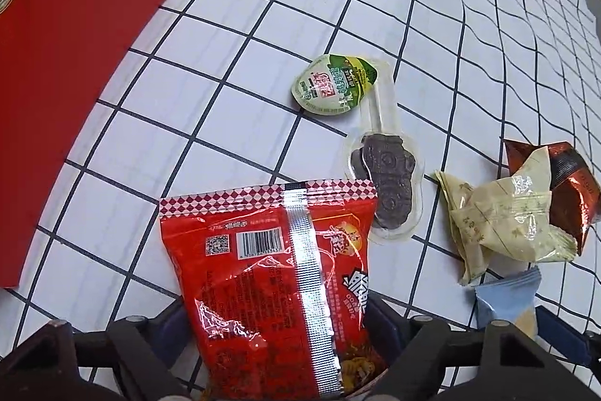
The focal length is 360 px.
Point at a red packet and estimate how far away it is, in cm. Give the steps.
Pixel: (268, 279)
Edges: (183, 300), (368, 285)
Apparent size = √((368 − 183)² + (300 − 285)²) = 186 px
Physical size ≈ 7.2 cm
Depth = focal length × physical size ÷ apparent size = 360 × 7.2 ÷ 186 = 13.9 cm
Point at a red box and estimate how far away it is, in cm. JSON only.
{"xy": [22, 113], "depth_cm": 11.2}
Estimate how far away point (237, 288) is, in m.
0.13
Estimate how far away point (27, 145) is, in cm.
12.4
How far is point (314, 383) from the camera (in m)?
0.12
